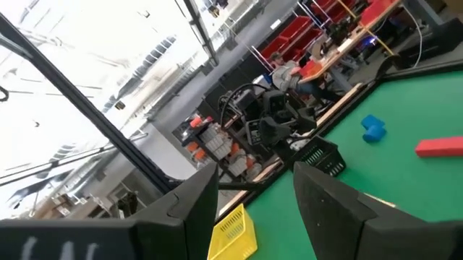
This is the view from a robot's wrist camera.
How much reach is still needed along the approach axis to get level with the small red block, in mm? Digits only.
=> 202
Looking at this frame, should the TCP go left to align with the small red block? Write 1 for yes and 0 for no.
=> 0
